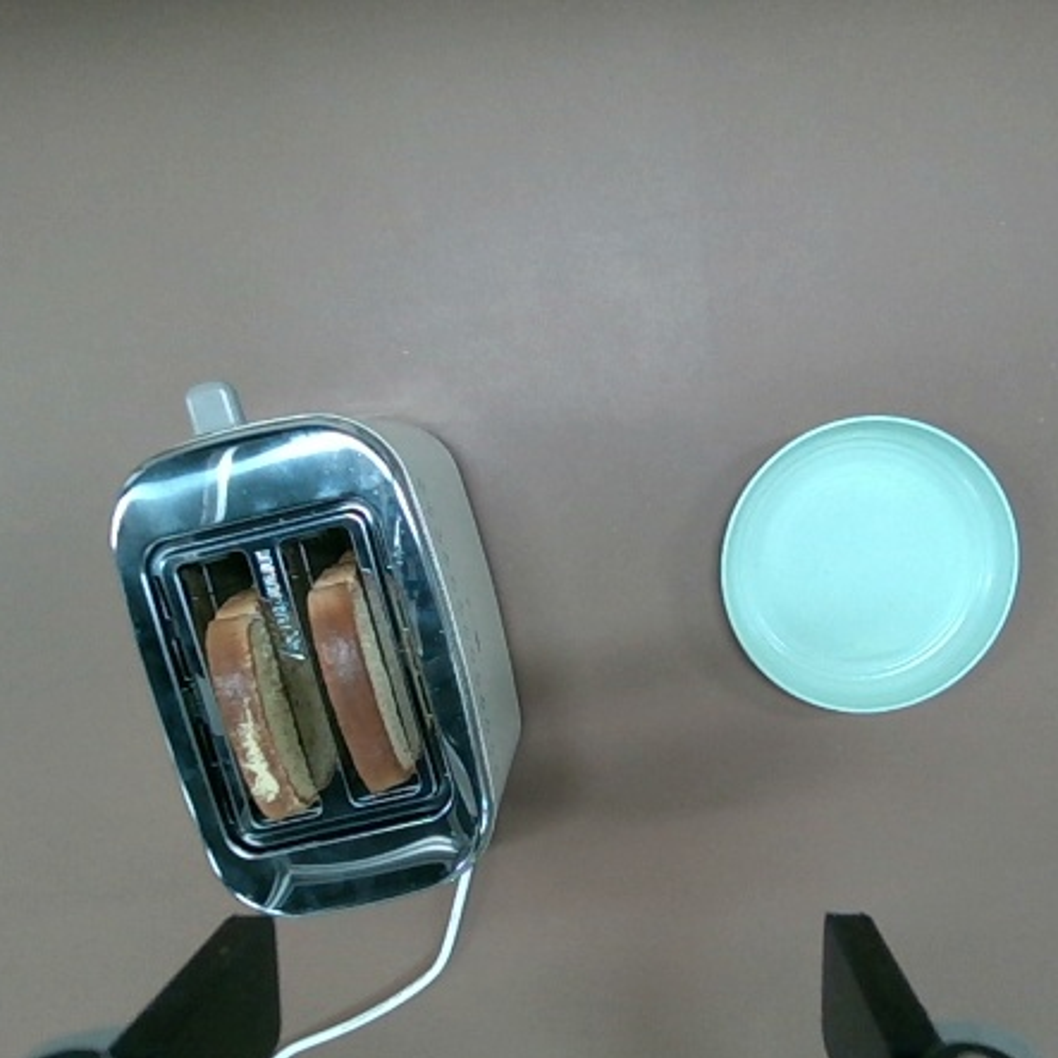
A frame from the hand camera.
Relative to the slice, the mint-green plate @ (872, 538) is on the right in the image.
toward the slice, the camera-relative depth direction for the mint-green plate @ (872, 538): closer
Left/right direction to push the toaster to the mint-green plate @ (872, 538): right.
